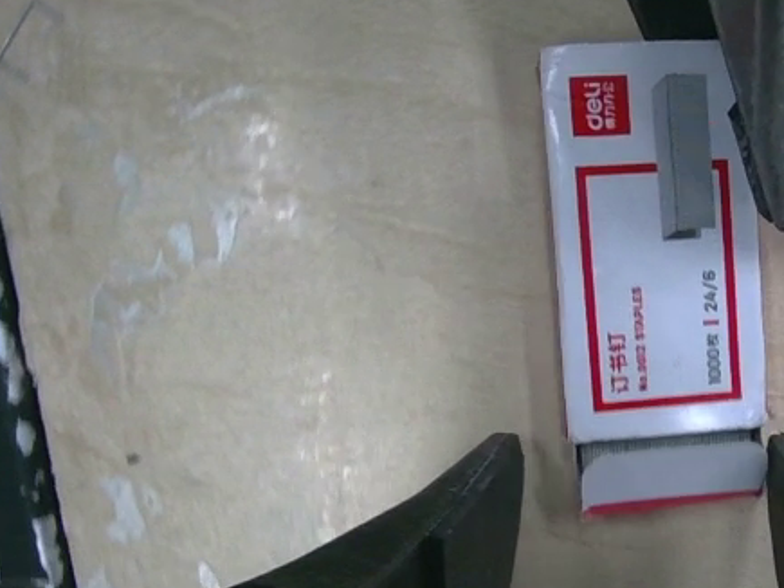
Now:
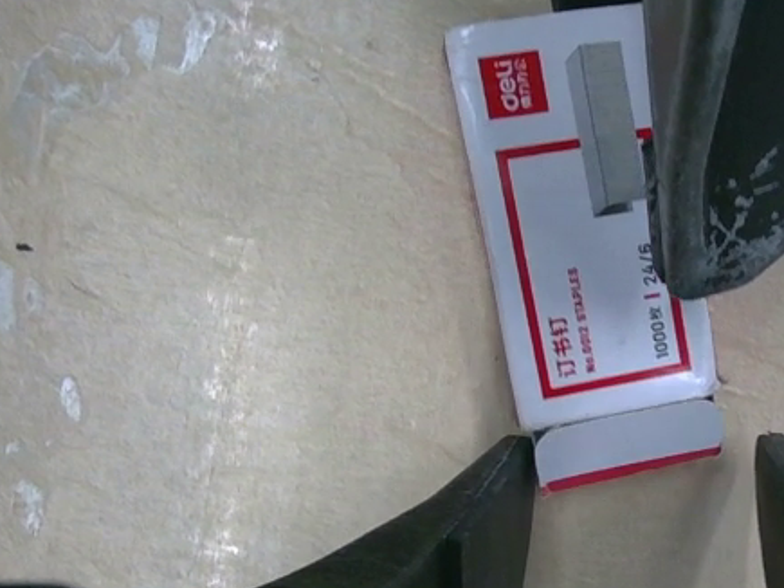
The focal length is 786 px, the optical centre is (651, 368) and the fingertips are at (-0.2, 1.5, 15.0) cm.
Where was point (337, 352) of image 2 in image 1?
[427, 470]
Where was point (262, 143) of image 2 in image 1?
[306, 302]
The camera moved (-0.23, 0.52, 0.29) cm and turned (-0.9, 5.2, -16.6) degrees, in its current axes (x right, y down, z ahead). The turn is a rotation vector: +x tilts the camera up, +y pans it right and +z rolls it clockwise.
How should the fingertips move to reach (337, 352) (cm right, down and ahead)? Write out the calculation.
Same point in image 1: (427, 470)
Lens distortion: small
With the camera's turn undone = (427, 470) rotated by (0.9, -5.2, 16.6) degrees = (330, 380)
Parallax in y = 380 - 352 = 28 px
Pixels from centre = 380 - 368 = 12 px
Depth = (focal length × move down - pixels from centre × move ahead) / parallax = (786 × 0.52 - 12 × 0.29) / 28 = (408.72 - 3.48) / 28 = 405.24 / 28 = 14.5 cm
Right of the camera = (x - centre x) × depth / focal length = (337 - 651) × 14.5 / 786 = -5.8 cm
Down from the camera = (y - centre y) × depth / focal length = (352 - 368) × 14.5 / 786 = -0.3 cm
From the fingertips = (right, down, depth) - fingertips = (-5.8, -0.3, 14.5) - (-0.2, 1.5, 15.0) = (-5.6, -1.8, -0.5) cm
Between the fingers? no
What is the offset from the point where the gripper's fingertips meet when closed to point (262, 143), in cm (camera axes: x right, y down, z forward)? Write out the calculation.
Same point in image 1: (306, 302)
Lens distortion: small
With the camera's turn undone = (306, 302) rotated by (0.9, -5.2, 16.6) degrees = (254, 176)
Parallax in y = 176 - 143 = 33 px
Pixels from centre = 176 - 368 = -192 px
Depth = (focal length × move down - pixels from centre × move ahead) / parallax = (786 × 0.52 - (-192) × 0.29) / 33 = (408.72 - (-55.68)) / 33 = 464.4 / 33 = 14.1 cm
Right of the camera = (x - centre x) × depth / focal length = (262 - 651) × 14.1 / 786 = -7.0 cm
Down from the camera = (y - centre y) × depth / focal length = (143 - 368) × 14.1 / 786 = -4.0 cm
From the fingertips = (right, down, depth) - fingertips = (-7.0, -4.0, 14.1) - (-0.2, 1.5, 15.0) = (-6.8, -5.5, -0.9) cm
Between the fingers? no
